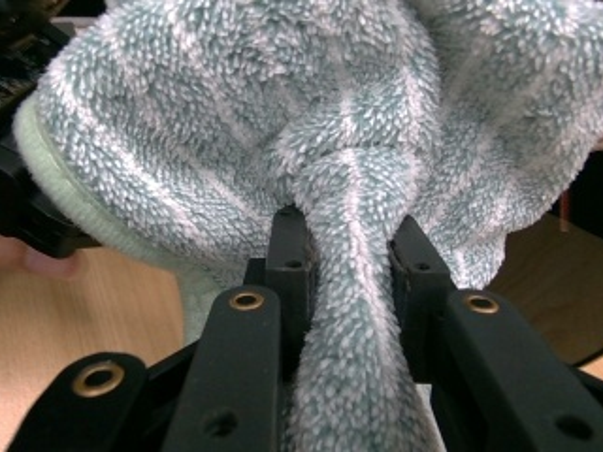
**Question:** Estimate the distance between the camera and the towel seen at (332, 121). I need it in inches. Reply in plain English.
**Answer:** In camera coordinates, the towel seen at (332, 121) has a depth of 3.7 inches.

**Question:** I need to know: is pixel (110, 345) nearer the camera than pixel (155, 153) is?
**Answer:** no

**Question:** Is it more than 2 inches from the camera to pixel (340, 87)?
**Answer:** yes

**Question:** Judge whether pixel (215, 119) lies more than 1.6 inches away from the camera.
**Answer:** yes

**Question:** From the viewpoint of this shot, is pixel (391, 144) under 2 inches away?
**Answer:** no

**Question:** Estimate the true distance between pixel (391, 144) and the towel seen at (332, 121). I need it in inches. Reply in plain English.
**Answer:** Straight-line distance, pixel (391, 144) to the towel seen at (332, 121): 0.6 inches.

**Question:** How far from the camera would you say pixel (362, 108) is? I need it in inches. Reply in plain English.
**Answer:** Looking through the camera, pixel (362, 108) is about 3.7 inches away.

**Question:** Between pixel (110, 345) and pixel (162, 142), what's the distance? I need it in inches. Reply in plain English.
**Answer:** distance from pixel (110, 345) to pixel (162, 142) is roughly 5.8 inches

